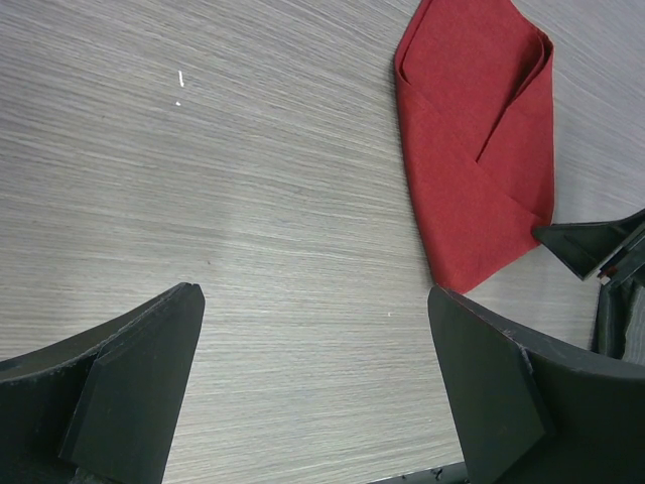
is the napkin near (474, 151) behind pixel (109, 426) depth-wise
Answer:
yes
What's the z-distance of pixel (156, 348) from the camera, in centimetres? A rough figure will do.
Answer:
11 centimetres, roughly.
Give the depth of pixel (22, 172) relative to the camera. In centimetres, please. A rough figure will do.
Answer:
About 24 centimetres from the camera.
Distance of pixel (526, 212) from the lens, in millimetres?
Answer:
I'd estimate 477 millimetres.
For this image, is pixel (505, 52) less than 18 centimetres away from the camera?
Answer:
no
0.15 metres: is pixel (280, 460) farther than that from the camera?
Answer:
yes
